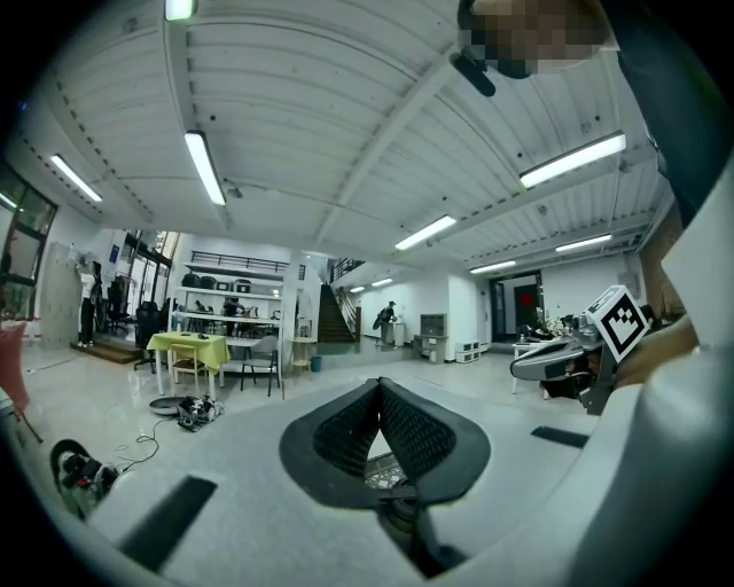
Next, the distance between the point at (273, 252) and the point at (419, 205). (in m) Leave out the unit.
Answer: 5.8
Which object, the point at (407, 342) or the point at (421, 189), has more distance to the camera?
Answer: point at (407, 342)
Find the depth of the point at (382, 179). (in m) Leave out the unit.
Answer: 1.9
